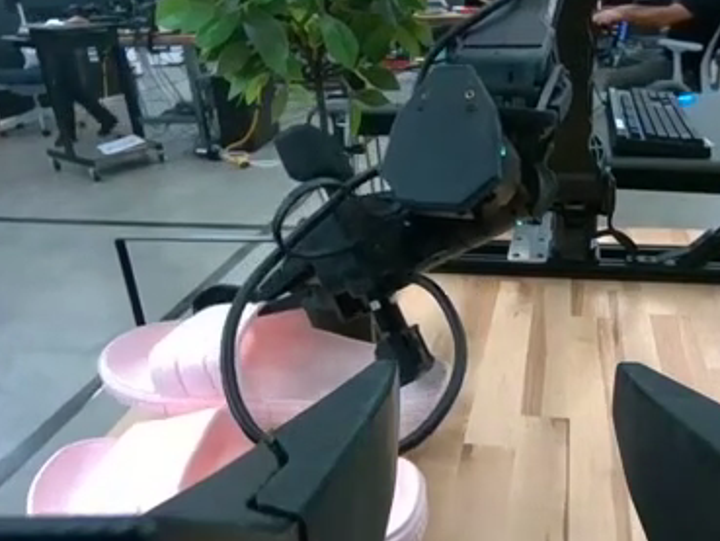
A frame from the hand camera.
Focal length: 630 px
[request] Find the distance between the surface at (564, 375) and the camera.
A: 95.0 centimeters B: 59.6 centimeters
[reply] B
[request] What's the distance to the surface at (281, 465) from the camera position?
A: 7.0 centimeters B: 4.1 centimeters C: 11.7 centimeters D: 2.5 centimeters
[reply] A
[request] Please estimate how far the surface at (79, 485) lies from the surface at (424, 104).
A: 160.0 centimeters B: 32.0 centimeters C: 93.6 centimeters D: 54.7 centimeters
[reply] B
